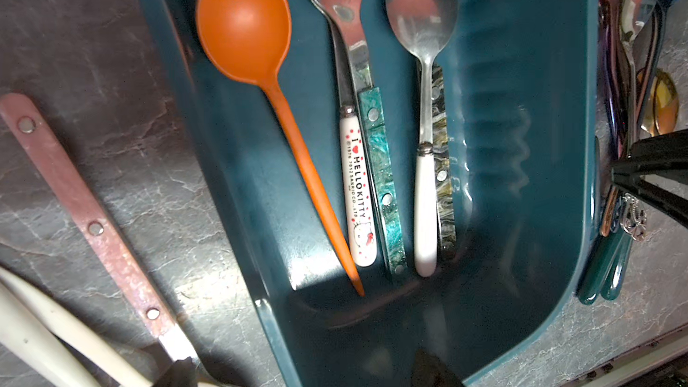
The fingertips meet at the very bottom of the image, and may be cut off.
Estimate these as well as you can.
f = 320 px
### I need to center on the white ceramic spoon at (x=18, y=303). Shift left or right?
left

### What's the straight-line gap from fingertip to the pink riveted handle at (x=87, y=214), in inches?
about 4.4 inches

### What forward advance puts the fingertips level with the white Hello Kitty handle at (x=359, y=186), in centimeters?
about 9.3 centimeters

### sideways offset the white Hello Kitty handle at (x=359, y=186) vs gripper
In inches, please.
1.1 inches to the right

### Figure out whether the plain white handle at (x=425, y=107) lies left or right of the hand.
right

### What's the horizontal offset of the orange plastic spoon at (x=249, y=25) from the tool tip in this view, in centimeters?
2.4 centimeters to the left

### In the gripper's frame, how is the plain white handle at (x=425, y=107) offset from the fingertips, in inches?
2.6 inches to the right, then 1.9 inches up, then 4.4 inches forward

